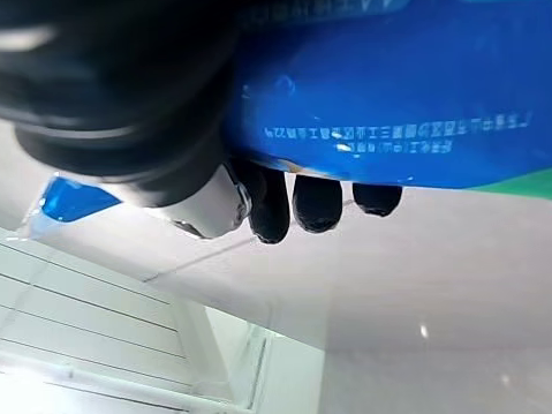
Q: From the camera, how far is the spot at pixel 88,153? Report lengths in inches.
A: 2.8 inches.
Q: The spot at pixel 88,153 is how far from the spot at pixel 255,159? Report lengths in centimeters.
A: 4.5 centimeters.
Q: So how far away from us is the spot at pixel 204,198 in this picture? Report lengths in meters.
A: 0.094 meters.
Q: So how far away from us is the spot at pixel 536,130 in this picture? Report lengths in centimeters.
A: 6.8 centimeters.
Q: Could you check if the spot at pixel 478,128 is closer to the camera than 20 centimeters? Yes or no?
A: Yes.
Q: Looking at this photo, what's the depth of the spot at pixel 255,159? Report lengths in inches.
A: 4.1 inches.
